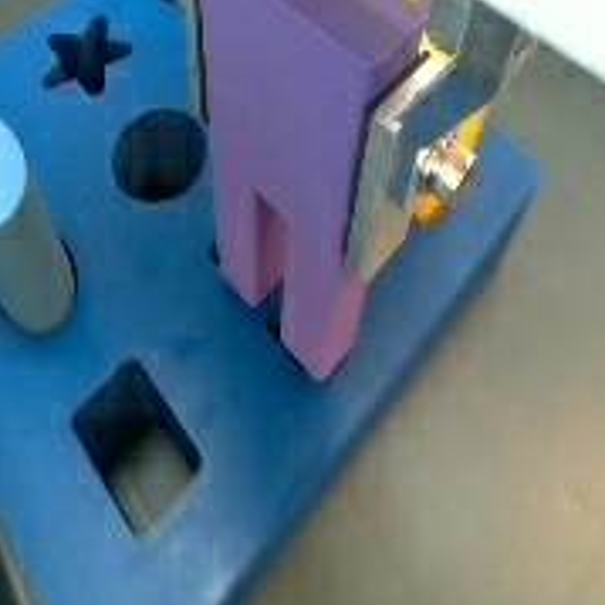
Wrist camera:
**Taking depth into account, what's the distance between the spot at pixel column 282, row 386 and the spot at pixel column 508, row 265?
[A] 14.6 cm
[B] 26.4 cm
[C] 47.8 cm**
[A]

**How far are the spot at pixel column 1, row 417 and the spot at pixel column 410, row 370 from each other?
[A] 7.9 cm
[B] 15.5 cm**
[B]

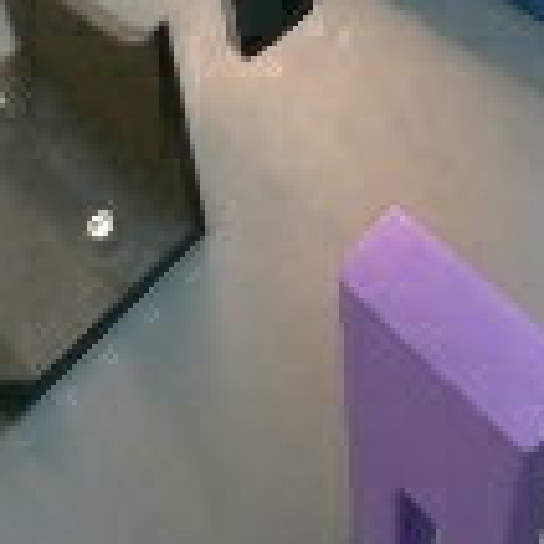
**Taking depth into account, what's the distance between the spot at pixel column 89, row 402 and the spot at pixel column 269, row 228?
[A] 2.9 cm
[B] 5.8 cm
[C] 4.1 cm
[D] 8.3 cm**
[D]

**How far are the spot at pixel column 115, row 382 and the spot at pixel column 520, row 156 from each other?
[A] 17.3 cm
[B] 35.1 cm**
[A]

